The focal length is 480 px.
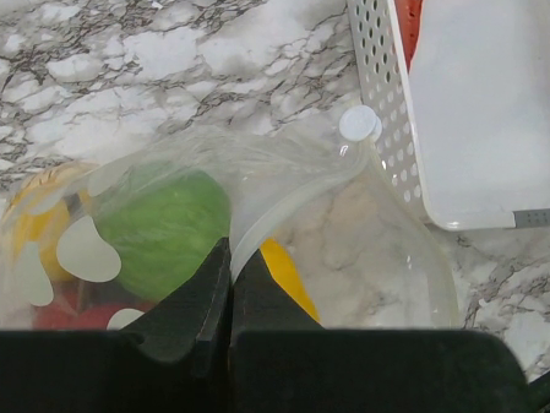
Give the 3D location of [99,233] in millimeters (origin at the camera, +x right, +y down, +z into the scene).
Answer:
(-84, 13, 227)

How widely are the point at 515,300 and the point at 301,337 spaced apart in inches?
16.81

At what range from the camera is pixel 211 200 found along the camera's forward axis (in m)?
0.227

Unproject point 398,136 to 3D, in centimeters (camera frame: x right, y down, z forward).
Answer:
(8.8, -5.0, 34.4)

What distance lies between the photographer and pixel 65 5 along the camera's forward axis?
0.361 m

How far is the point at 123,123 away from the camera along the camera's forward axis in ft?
1.169

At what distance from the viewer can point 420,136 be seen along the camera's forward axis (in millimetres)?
411

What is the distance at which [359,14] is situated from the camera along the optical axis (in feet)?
1.281

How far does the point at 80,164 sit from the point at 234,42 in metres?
0.158

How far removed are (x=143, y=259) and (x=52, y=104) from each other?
0.188 m

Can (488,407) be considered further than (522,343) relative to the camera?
No

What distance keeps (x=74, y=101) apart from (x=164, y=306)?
306 mm

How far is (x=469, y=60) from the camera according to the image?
43.5cm

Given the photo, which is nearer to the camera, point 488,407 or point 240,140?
point 488,407

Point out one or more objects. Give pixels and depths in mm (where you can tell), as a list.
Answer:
- clear dotted zip-top bag (232, 213)
- round green fruit (162, 228): 223 mm

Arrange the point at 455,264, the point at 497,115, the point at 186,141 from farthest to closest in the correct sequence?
the point at 497,115
the point at 455,264
the point at 186,141

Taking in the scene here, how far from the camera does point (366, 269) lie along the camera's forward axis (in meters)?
0.381

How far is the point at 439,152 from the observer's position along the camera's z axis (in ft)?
1.350
